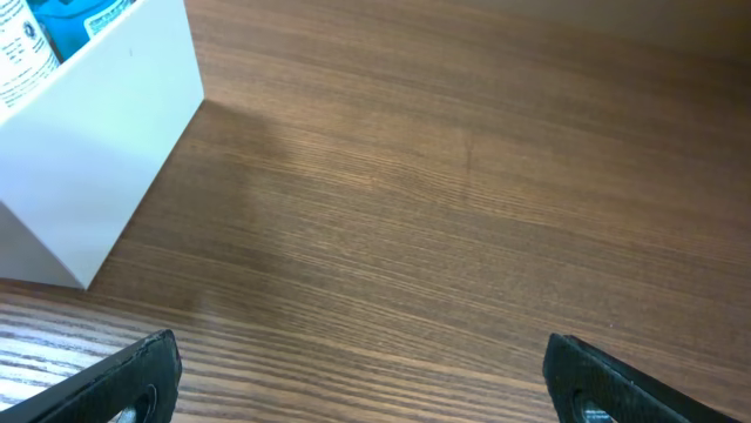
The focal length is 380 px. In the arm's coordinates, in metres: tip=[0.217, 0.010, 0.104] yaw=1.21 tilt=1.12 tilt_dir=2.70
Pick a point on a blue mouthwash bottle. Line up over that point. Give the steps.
Blue mouthwash bottle: at (74, 19)
Where the gripper would land: below the image
Error right in the image ≈ -0.168 m
Error up in the image ≈ 0.185 m
Image right, in the arm's axes = (cos(yaw), sin(yaw)) = (cos(1.21), sin(1.21)) = (0.353, 0.936)
Image up, in the arm's axes = (-sin(yaw), cos(yaw)) = (-0.936, 0.353)
Move = error right × image right + error up × image up = -0.168 × (0.353, 0.936) + 0.185 × (-0.936, 0.353) = (-0.232, -0.092) m
Goal = tip + move = (0.217, 0.010) + (-0.232, -0.092) = (-0.015, -0.082) m
Length of the move = √((-0.232)² + (-0.092)²) = 0.250 m
Already lined up (within 0.02 m)? 0.250 ≥ 0.02, so no
